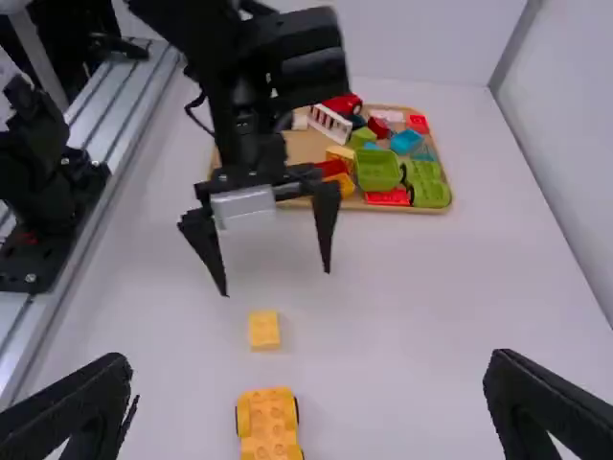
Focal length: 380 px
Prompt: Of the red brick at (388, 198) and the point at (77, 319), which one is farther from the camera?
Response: The red brick at (388, 198)

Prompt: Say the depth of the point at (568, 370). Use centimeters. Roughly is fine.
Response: 44 centimeters

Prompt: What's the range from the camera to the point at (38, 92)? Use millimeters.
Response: 352 millimeters

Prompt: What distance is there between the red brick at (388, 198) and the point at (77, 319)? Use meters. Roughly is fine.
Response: 0.44 meters

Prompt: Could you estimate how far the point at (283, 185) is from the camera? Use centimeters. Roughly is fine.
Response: 31 centimeters

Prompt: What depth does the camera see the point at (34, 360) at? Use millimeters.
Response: 384 millimeters

